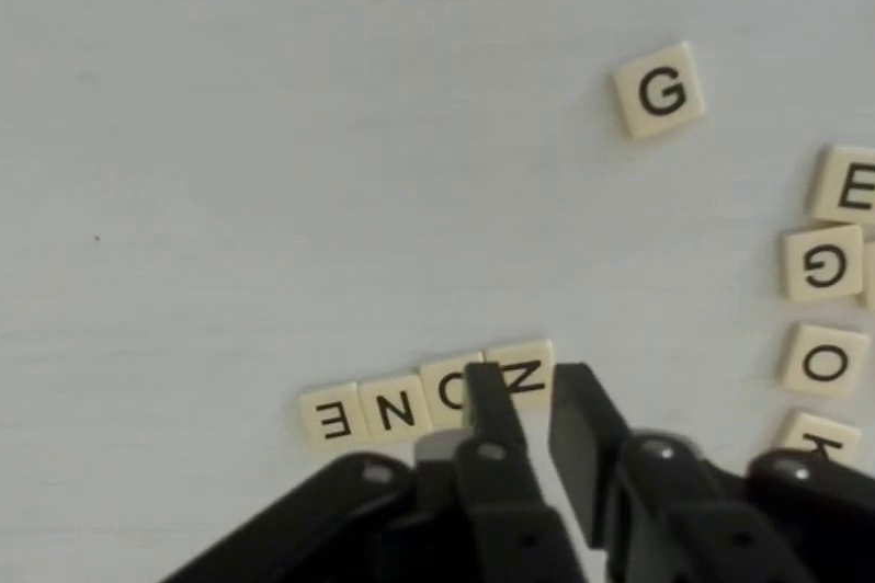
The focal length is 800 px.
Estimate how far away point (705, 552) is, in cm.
9.5
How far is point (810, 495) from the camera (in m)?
0.11
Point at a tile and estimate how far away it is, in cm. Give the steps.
Position in the image: (657, 80)
Endpoints: (620, 106), (696, 77)
Size in the image = √((696 − 620)² + (106 − 77)²) = 81 px
Physical size ≈ 1.9 cm
Depth = focal length × physical size / size in the image = 800 × 1.9 / 81 = 18.8 cm
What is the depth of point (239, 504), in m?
0.26
